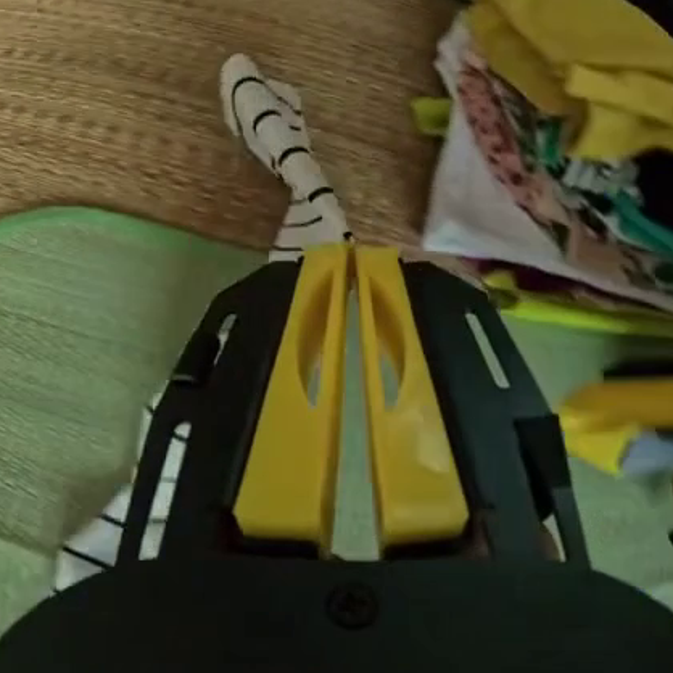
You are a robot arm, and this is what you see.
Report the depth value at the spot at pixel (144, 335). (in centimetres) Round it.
30 centimetres.
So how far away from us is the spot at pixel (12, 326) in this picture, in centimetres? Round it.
27 centimetres.
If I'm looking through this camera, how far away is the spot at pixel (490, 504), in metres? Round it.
0.07 metres.
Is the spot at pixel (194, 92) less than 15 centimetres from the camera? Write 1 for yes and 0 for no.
0
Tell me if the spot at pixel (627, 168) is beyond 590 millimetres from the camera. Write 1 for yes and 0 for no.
0
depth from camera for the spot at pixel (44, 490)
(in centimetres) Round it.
25 centimetres.
